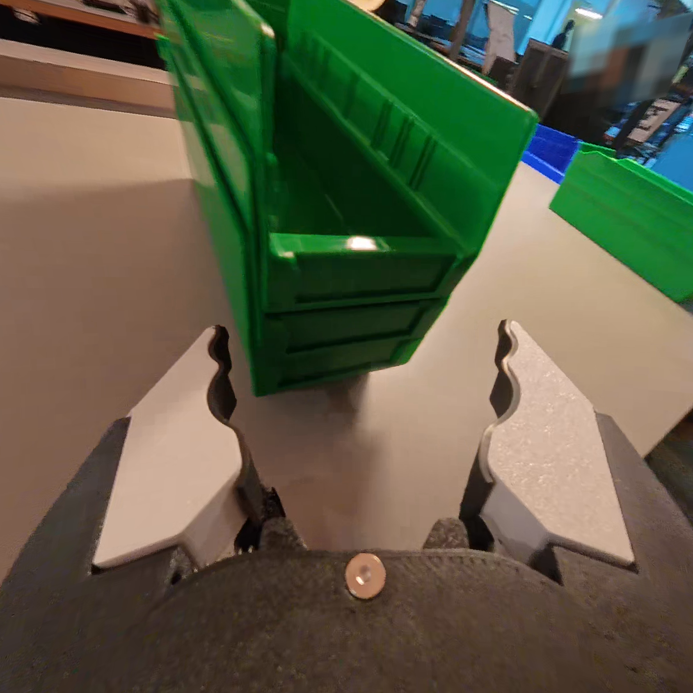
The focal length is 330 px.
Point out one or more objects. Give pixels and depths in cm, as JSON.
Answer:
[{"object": "blue bin", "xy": [550, 151], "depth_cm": 92.6}, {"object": "grey table", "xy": [77, 257], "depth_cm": 23.6}, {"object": "green bins", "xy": [345, 223], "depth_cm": 25.1}]

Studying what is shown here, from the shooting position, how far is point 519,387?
89mm

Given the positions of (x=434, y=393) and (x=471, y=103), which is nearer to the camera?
(x=471, y=103)

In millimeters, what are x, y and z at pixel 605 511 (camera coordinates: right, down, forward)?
(50, 32, 59)

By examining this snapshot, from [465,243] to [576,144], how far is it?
3.814 feet

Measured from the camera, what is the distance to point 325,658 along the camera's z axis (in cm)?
4.2

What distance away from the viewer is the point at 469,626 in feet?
0.142

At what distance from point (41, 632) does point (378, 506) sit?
0.461 ft

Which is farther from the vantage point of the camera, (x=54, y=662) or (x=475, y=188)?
(x=475, y=188)

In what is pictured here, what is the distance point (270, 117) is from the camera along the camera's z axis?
3.50 inches

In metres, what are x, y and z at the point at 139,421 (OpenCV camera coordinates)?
(-0.051, 0.019, 0.086)

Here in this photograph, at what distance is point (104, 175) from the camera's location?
0.308m

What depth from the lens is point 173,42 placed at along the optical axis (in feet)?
0.703

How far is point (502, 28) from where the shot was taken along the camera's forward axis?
2416 millimetres

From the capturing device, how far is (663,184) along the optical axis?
0.507m

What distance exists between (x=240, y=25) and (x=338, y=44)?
178 millimetres

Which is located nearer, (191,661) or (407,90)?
(191,661)

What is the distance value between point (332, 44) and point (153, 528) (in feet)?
0.962
